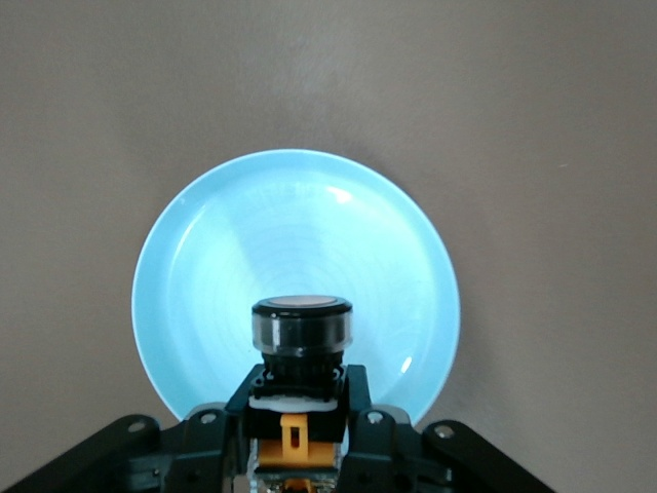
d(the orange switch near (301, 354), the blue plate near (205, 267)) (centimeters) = 13.4
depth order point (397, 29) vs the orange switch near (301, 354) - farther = point (397, 29)
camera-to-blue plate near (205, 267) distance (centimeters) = 23.9
